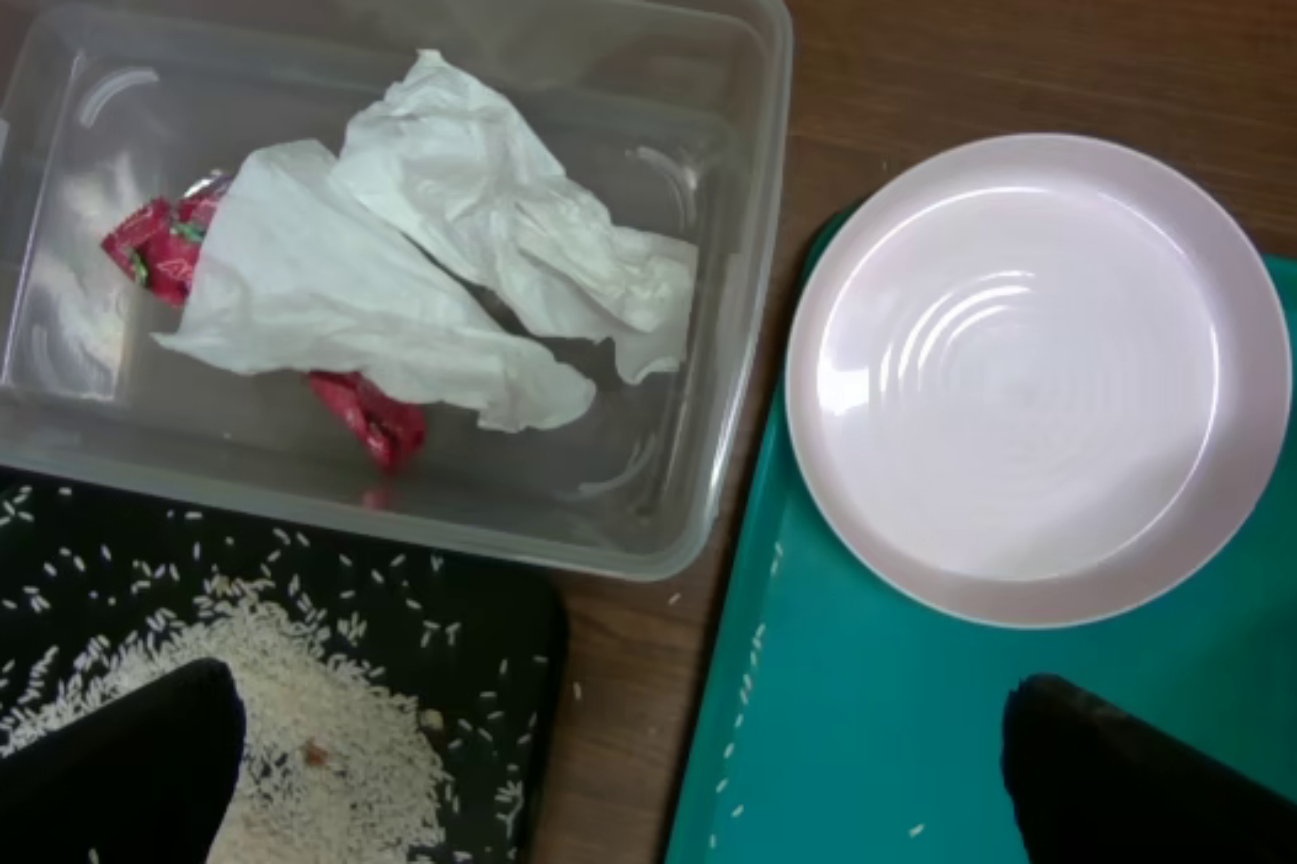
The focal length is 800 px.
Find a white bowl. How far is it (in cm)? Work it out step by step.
Location: (1037, 395)
Edges: (860, 558), (1215, 203)
Size in pixels = √((1215 - 860)² + (558 - 203)²) = 502 px
Real size ≈ 18.9 cm
Depth = focal length × real size / size in pixels = 800 × 18.9 / 502 = 30.1 cm
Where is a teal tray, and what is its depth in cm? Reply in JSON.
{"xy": [840, 769], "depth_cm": 32.1}
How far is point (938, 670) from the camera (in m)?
0.32
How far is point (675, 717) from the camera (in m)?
0.33
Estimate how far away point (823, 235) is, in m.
0.33
